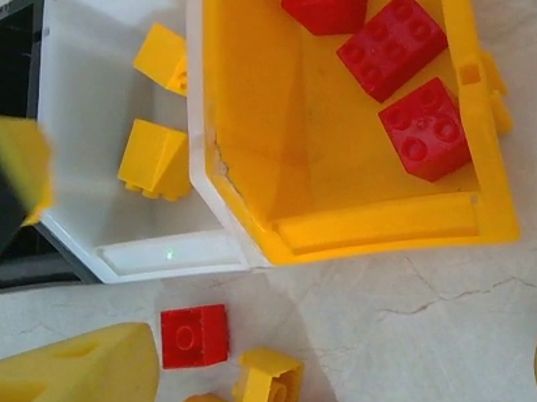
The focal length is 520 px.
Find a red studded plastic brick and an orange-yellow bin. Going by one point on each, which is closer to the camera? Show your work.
Red studded plastic brick: at (401, 38), depth ≈ 25.7 cm
Orange-yellow bin: at (303, 162), depth ≈ 28.6 cm
Comparison: 25.7 < 28.6
Answer: red studded plastic brick
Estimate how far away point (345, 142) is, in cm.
28.1
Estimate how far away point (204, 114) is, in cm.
23.1
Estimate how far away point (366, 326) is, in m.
0.262
